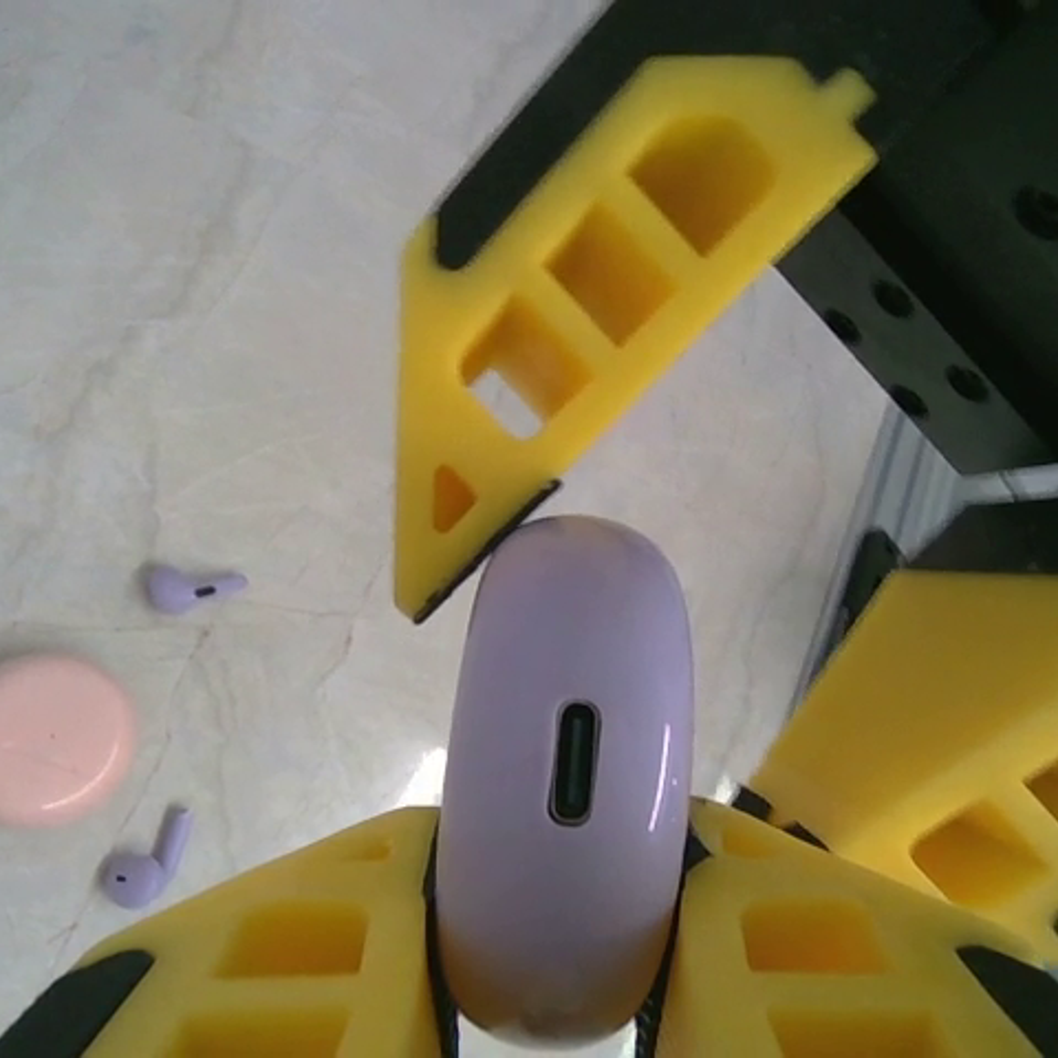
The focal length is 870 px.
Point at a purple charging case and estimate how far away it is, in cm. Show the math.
Position in the image: (560, 662)
Opposite edges: (446, 767), (688, 792)
Apparent size = √((688 - 446)² + (792 - 767)²) = 243 px
Physical size ≈ 1.9 cm
Distance = focal length · physical size / apparent size = 870 · 1.9 / 243 = 6.8 cm
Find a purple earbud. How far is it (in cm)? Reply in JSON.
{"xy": [192, 587], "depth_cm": 28.8}
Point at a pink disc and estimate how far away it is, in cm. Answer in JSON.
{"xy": [38, 737], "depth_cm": 24.3}
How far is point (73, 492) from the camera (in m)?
0.28
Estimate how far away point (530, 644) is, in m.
0.07
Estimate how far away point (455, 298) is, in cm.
7.9
